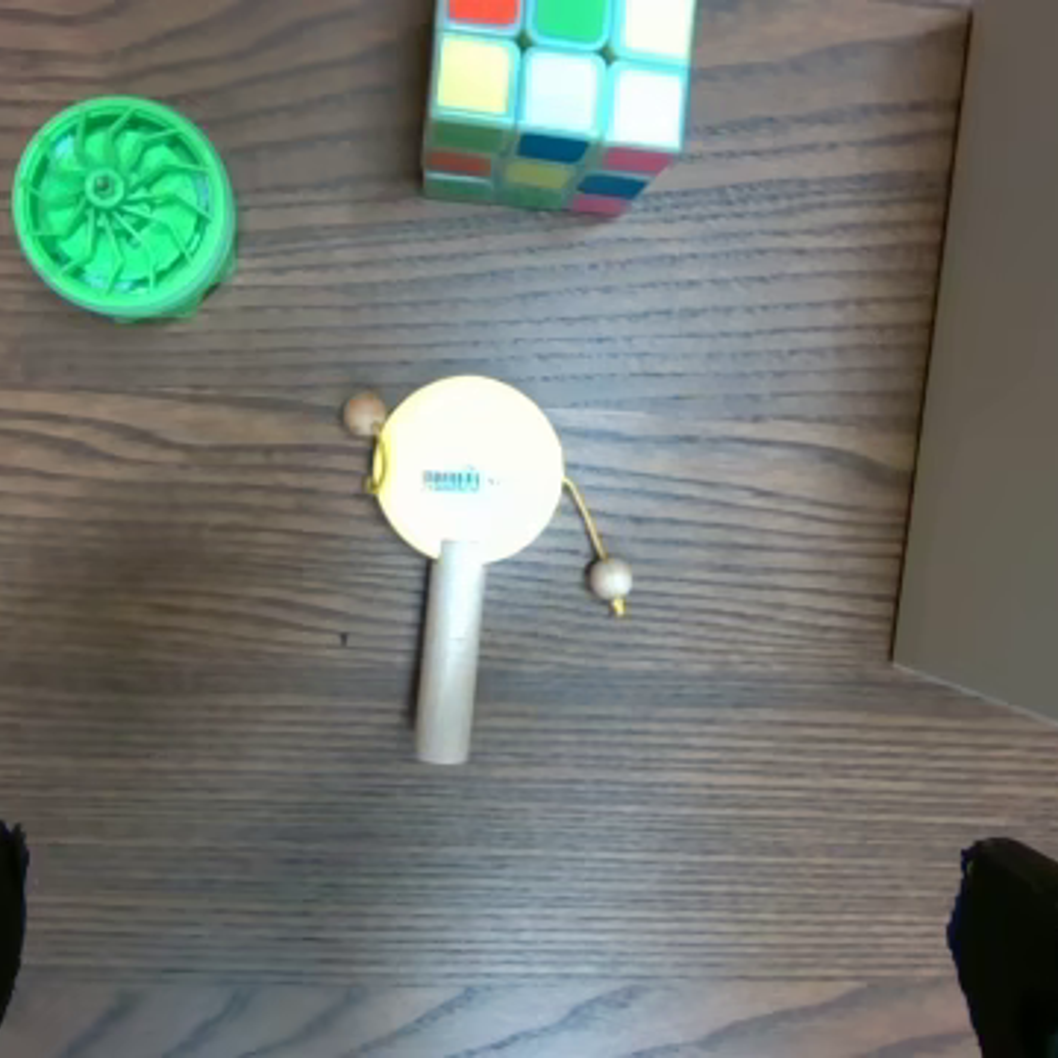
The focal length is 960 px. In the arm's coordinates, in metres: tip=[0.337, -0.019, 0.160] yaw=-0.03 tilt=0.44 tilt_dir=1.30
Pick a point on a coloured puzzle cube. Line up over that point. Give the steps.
Coloured puzzle cube: pixel (559, 72)
Where the gripper would land: (423, 640)
Gap right in the image ≈ 0.026 m
Gap up in the image ≈ 0.129 m
Image right, in the arm's axes = (cos(yaw), sin(yaw)) = (cos(-0.03), sin(-0.03)) = (1.000, -0.030)
Image up, in the arm's axes = (-sin(yaw), cos(yaw)) = (0.030, 1.000)
Move = gap right × image right + gap up × image up = 0.026 × (1.000, -0.030) + 0.129 × (0.030, 1.000) = (0.030, 0.128) m
Goal = tip + move = (0.337, -0.019) + (0.030, 0.128) = (0.367, 0.109) m
Distance to move = √(0.030² + 0.128²) = 0.131 m
Lined up to begin with (within 0.02 m)? 0.131 ≥ 0.02, so no
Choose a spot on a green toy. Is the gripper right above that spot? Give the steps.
Green toy: pixel (121, 177)
Where the gripper would land: (423, 640)
Gap right in the image ≈ -0.073 m
Gap up in the image ≈ 0.113 m
Image right, in the arm's axes = (cos(yaw), sin(yaw)) = (cos(-0.03), sin(-0.03)) = (1.000, -0.030)
Image up, in the arm's axes = (-sin(yaw), cos(yaw)) = (0.030, 1.000)
Move = gap right × image right + gap up × image up = -0.073 × (1.000, -0.030) + 0.113 × (0.030, 1.000) = (-0.070, 0.115) m
Goal = tip + move = (0.337, -0.019) + (-0.070, 0.115) = (0.267, 0.096) m
Distance to move = √((-0.070)² + 0.115²) = 0.135 m
Lined up (within 0.02 m)? 0.135 ≥ 0.02, so no
